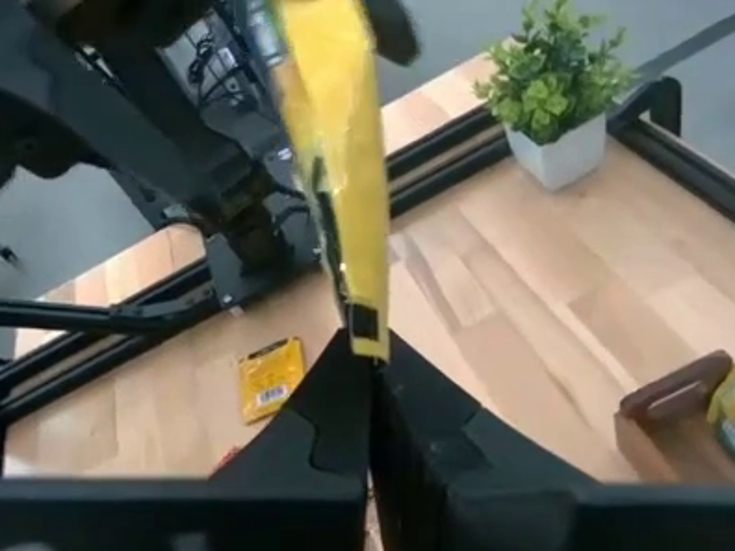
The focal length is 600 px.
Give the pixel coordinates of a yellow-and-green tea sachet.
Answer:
[329, 141]

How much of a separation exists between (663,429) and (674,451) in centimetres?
1.5

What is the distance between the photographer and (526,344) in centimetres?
50.6

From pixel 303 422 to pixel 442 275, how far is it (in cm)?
51.4

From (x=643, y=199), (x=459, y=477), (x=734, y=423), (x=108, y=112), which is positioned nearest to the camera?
(x=459, y=477)

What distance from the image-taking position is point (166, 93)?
0.508m

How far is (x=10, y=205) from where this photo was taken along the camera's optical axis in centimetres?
278.0

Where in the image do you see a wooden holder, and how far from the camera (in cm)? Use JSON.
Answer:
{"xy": [672, 399], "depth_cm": 40.1}

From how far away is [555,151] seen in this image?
0.555 meters

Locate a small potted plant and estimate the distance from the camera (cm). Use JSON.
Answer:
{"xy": [561, 75], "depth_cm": 51.1}

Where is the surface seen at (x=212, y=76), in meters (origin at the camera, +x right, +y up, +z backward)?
(-0.620, 0.792, -2.343)

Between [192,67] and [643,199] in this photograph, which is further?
[192,67]

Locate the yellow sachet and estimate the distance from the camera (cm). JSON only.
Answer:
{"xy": [359, 316], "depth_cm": 9.1}

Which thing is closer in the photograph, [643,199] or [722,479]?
[722,479]

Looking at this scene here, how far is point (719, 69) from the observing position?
6.038 ft

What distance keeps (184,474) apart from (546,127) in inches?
17.10

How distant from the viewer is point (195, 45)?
238.1 cm

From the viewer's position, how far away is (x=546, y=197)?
0.600 metres

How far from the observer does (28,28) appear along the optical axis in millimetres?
115

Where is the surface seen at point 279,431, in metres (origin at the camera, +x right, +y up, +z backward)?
(-0.010, -0.018, -0.069)

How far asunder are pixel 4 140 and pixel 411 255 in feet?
1.588
